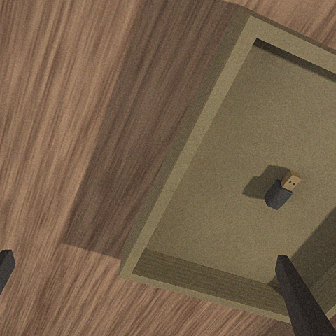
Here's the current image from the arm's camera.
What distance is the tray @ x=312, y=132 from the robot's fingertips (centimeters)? Around 15.7 centimeters
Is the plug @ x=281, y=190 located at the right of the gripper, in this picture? Yes
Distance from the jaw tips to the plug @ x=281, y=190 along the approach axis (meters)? Around 0.107 meters
